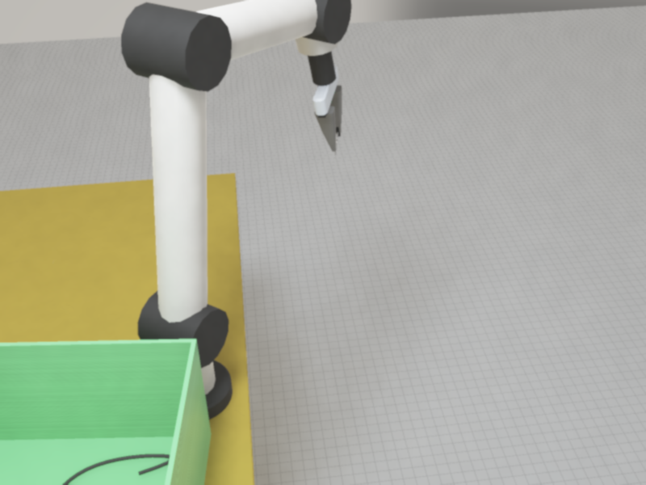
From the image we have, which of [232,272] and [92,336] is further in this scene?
[232,272]

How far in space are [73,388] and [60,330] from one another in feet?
1.082

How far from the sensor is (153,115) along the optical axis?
3.482 feet

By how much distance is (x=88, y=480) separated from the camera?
120.3 centimetres

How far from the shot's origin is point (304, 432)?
2.243m

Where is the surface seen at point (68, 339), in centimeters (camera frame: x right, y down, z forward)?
(-50.3, 19.0, 147.8)

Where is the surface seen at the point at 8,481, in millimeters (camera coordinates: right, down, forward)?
(-506, 384, 1204)

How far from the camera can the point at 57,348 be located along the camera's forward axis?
1.150m

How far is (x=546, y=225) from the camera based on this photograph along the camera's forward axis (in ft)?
10.190

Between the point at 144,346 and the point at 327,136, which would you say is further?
the point at 327,136

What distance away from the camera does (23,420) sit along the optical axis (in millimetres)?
1244

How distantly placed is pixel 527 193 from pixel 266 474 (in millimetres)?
1820

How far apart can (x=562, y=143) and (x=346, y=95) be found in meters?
1.202

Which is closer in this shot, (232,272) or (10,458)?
(10,458)

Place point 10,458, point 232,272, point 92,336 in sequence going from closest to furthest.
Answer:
point 10,458 < point 92,336 < point 232,272

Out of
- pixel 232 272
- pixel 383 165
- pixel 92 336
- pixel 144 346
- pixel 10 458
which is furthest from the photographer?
pixel 383 165

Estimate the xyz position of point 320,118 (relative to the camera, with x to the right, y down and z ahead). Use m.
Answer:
(-0.004, -0.241, 1.457)

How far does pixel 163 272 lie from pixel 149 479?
0.336m

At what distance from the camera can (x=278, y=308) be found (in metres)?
2.708

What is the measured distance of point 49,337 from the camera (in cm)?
148.3

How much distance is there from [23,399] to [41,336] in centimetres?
28.8

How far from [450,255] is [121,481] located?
6.447 ft

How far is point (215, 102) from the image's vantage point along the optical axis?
412.5cm
